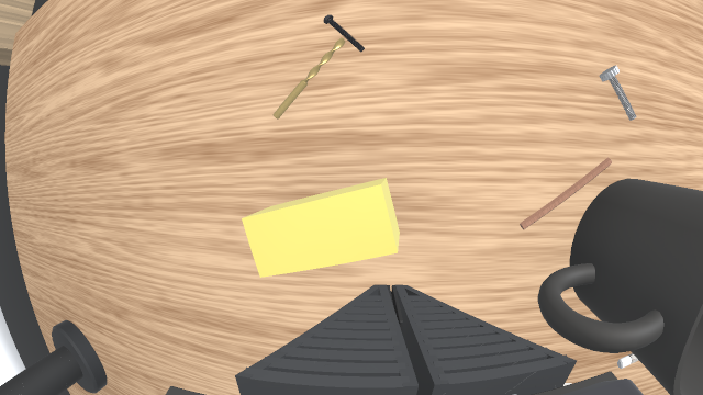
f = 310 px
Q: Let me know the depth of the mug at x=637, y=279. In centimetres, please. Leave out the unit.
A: 7.7
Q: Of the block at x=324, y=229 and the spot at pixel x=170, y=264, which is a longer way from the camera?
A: spot at pixel x=170, y=264
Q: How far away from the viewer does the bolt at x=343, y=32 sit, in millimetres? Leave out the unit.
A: 134
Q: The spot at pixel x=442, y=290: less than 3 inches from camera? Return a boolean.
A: False
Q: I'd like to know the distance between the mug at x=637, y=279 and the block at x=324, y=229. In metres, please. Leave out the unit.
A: 0.124
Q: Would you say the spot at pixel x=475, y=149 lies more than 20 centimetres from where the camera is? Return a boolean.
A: False
